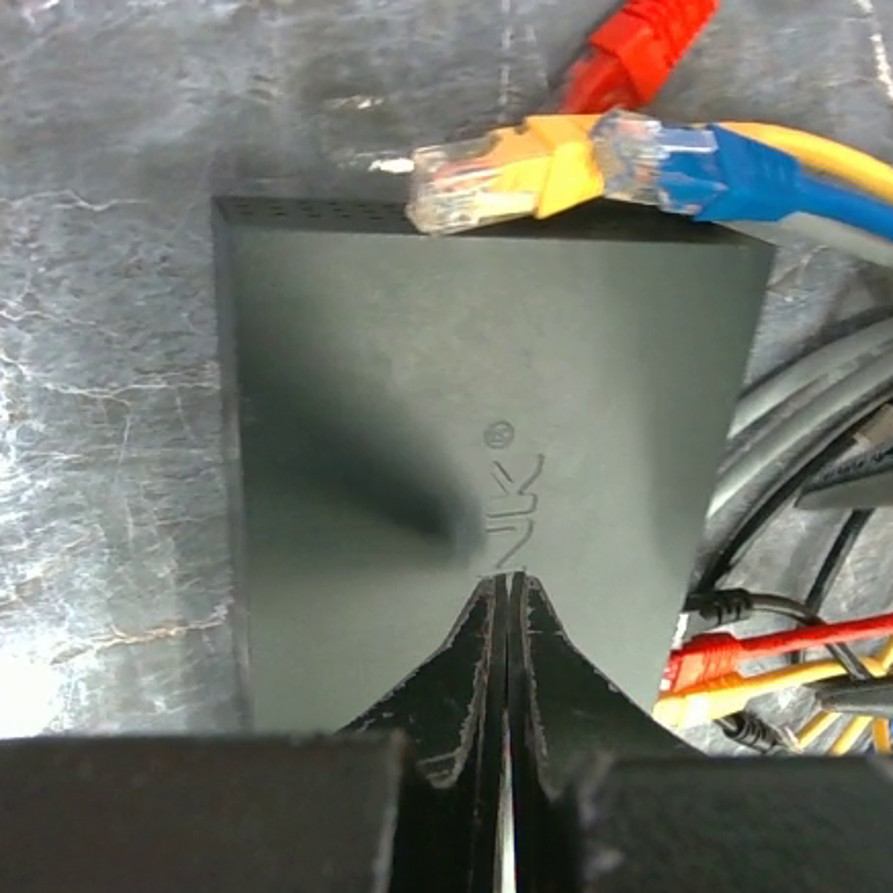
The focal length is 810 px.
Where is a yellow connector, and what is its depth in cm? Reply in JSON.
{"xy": [531, 168], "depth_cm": 11.9}
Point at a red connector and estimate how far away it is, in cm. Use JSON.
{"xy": [635, 50], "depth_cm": 14.0}
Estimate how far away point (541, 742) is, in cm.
7.8
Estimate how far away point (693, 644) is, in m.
0.219
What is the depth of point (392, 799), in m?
0.034
